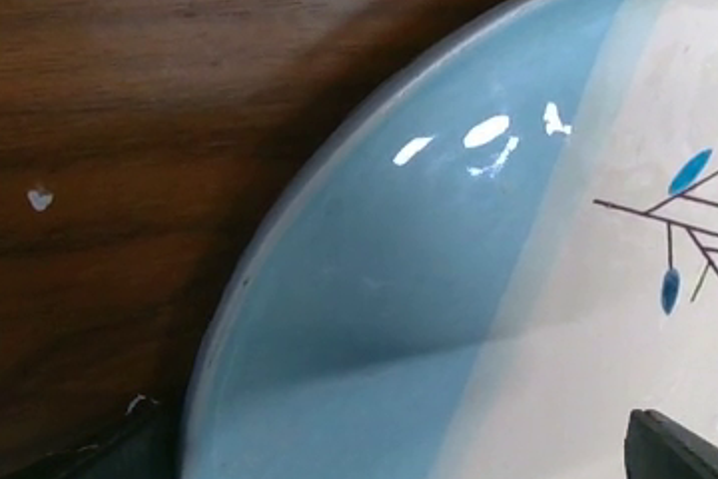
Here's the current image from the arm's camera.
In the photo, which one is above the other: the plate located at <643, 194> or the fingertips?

In the photo, the plate located at <643, 194> is above the fingertips.

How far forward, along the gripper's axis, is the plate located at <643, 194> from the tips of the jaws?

The plate located at <643, 194>: 4.6 centimetres.

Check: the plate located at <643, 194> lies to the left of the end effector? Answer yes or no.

no

